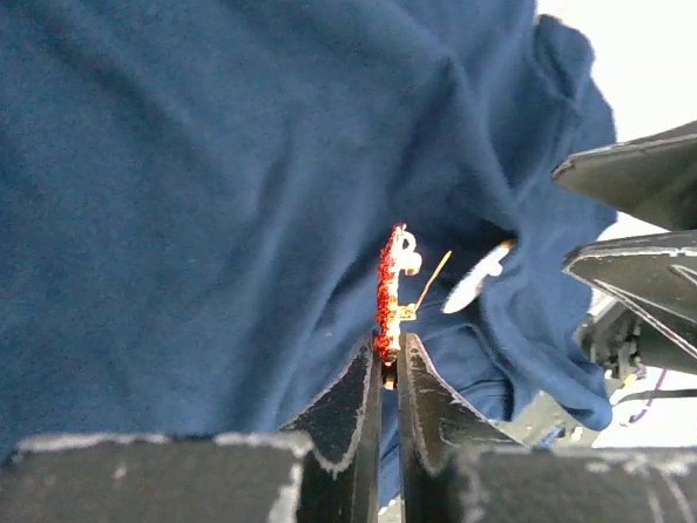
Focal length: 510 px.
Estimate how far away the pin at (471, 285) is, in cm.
20.6
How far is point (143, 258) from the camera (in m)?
0.150
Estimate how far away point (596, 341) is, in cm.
39.8
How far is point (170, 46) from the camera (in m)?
0.150
